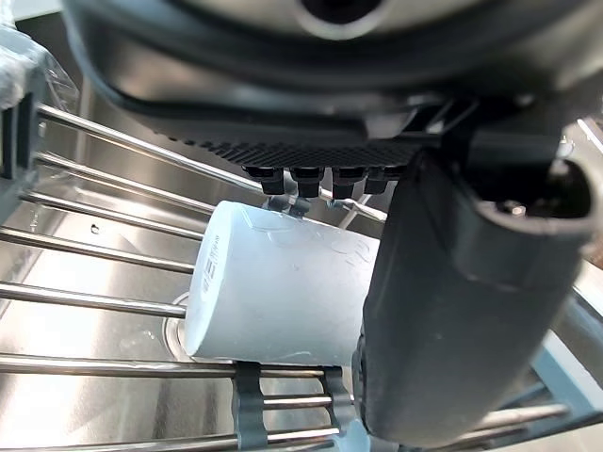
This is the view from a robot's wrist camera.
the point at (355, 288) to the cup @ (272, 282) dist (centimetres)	3.4
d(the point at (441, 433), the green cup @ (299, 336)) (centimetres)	no green cup in view
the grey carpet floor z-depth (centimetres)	not in frame
